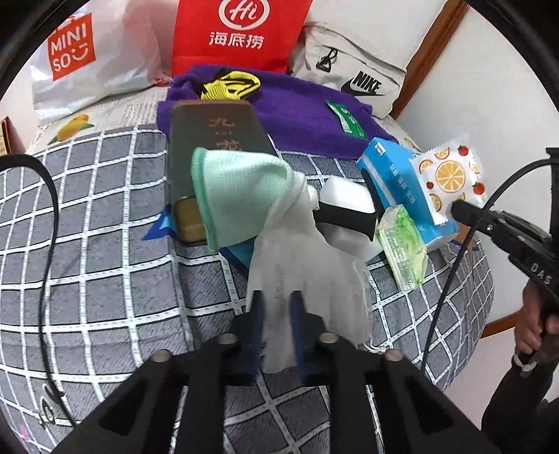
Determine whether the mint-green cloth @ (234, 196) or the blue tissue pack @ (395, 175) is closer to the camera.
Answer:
The mint-green cloth
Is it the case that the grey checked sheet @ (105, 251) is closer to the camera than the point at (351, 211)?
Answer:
Yes
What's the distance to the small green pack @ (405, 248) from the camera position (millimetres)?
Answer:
Around 164 mm
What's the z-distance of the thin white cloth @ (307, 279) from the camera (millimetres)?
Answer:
Around 136 mm
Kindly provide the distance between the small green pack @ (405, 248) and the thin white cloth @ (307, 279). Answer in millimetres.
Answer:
Around 100 mm
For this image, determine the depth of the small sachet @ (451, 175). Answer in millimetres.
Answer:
Around 127 mm
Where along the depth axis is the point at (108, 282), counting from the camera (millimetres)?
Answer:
Around 122 mm
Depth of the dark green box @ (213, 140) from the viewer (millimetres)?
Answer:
Around 134 mm
